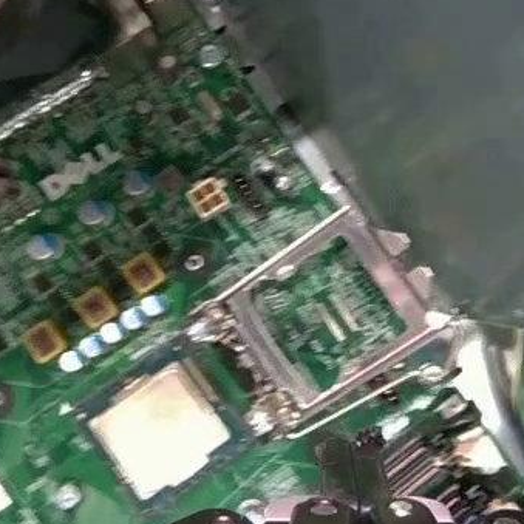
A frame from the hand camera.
teleop here, will the pale square fit between the pads at 1 cm open? Answer yes or no.
No.
How much distance separates the camera from the pale square?
19.2 cm.
